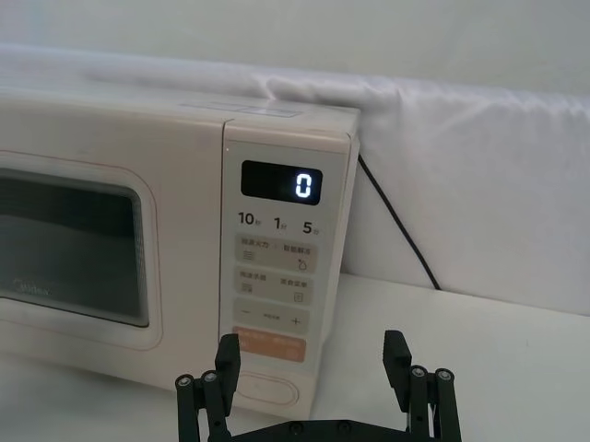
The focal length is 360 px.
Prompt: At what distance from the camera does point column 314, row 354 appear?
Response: approximately 0.276 metres

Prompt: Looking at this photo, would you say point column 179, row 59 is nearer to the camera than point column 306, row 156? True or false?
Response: false

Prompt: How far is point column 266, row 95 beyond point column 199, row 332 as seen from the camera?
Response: approximately 0.186 metres

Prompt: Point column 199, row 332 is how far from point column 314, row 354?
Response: approximately 0.093 metres

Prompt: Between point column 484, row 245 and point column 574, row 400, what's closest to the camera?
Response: point column 574, row 400

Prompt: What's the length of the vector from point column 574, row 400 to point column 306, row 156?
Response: approximately 0.398 metres

